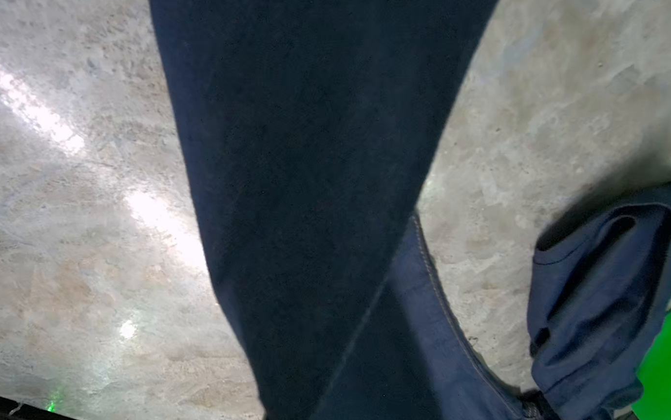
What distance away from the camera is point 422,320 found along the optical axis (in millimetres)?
290

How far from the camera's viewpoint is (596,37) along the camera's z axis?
19.6cm

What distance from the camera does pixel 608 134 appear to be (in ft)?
0.797

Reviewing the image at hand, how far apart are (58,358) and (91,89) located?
161mm

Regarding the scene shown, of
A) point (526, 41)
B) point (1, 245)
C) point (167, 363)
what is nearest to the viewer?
point (1, 245)

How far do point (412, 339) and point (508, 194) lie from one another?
0.445 feet

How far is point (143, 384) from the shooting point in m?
0.213

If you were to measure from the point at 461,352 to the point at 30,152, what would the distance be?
1.215ft

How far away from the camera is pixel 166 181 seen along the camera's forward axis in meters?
0.145

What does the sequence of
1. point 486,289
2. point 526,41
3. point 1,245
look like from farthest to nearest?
point 486,289, point 526,41, point 1,245

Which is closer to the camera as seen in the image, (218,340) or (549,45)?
(549,45)

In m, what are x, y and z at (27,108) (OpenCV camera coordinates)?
(-0.117, -0.037, 0.109)

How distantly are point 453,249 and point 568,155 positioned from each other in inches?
3.40

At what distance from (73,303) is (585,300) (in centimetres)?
37.4

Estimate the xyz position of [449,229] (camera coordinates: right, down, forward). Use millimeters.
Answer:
(74, 13, 239)

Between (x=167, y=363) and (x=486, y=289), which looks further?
(x=486, y=289)

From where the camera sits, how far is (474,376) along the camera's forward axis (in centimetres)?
37.7

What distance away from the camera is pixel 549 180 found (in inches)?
9.77

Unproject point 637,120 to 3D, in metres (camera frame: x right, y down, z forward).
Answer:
(0.184, -0.051, 0.245)

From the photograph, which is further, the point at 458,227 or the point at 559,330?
the point at 559,330

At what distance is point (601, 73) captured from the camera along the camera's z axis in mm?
211

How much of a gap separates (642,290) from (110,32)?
38.7 cm

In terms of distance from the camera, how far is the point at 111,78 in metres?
0.116
